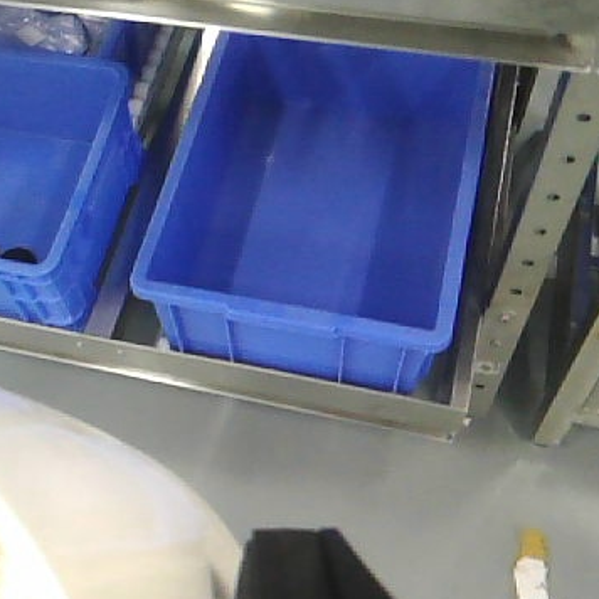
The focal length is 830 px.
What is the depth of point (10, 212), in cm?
115.2
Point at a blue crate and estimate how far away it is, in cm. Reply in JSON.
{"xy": [302, 251], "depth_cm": 112.3}
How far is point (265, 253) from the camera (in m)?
1.131
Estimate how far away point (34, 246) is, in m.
1.134
